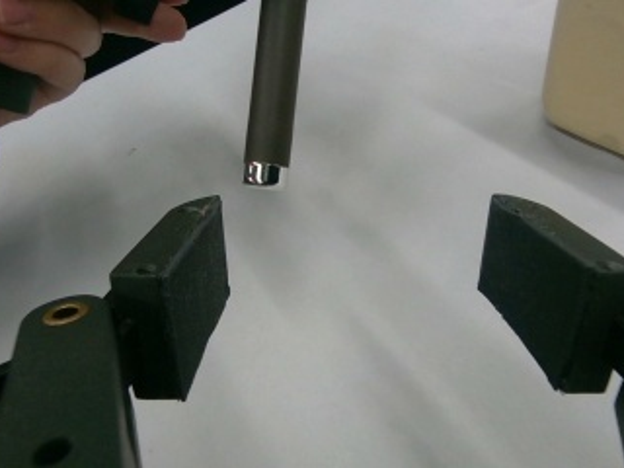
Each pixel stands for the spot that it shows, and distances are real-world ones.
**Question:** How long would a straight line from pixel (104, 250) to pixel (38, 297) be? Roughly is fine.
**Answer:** Around 43 millimeters.

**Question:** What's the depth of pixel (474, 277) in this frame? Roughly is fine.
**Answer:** Around 186 millimeters.

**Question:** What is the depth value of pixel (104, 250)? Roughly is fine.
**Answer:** Around 253 millimeters.

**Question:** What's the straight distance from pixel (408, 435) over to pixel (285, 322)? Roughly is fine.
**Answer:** Around 71 millimeters.

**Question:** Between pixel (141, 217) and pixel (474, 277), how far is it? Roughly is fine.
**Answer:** Around 195 millimeters.

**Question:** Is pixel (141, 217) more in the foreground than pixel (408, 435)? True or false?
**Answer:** False.

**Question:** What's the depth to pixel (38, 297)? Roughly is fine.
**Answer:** Around 242 millimeters.

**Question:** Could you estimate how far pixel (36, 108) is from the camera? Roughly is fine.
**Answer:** Around 206 millimeters.

